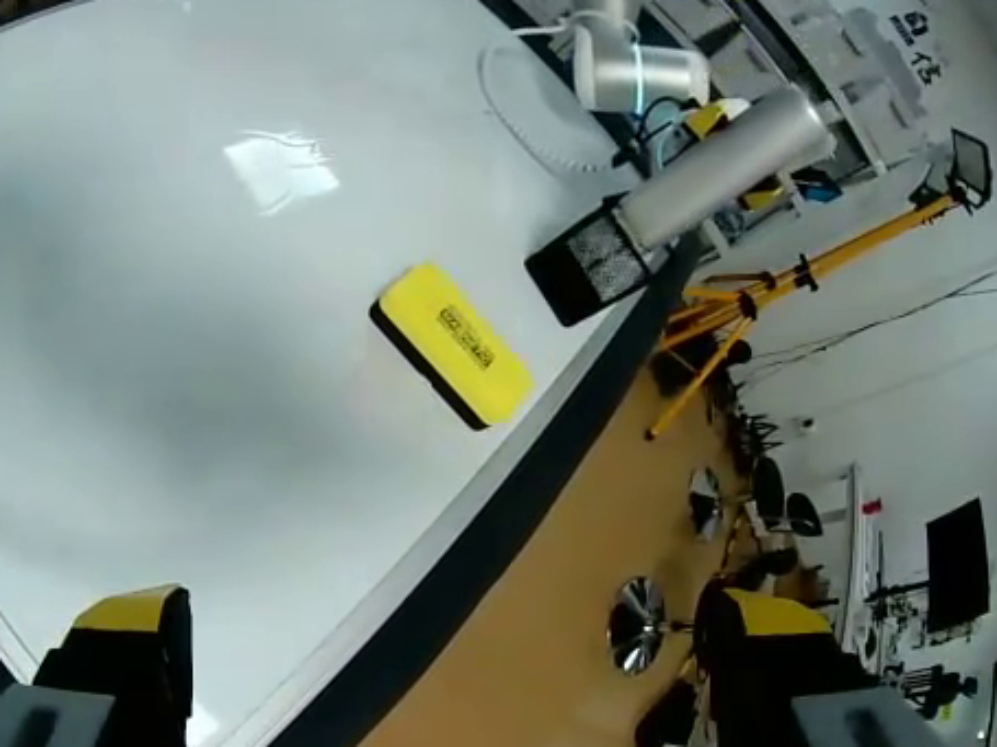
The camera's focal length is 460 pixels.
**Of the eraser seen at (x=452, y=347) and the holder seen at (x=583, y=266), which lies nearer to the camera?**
The eraser.

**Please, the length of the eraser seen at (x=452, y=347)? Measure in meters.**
About 0.112 meters.

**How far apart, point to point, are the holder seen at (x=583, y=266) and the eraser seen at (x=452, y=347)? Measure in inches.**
About 6.1 inches.

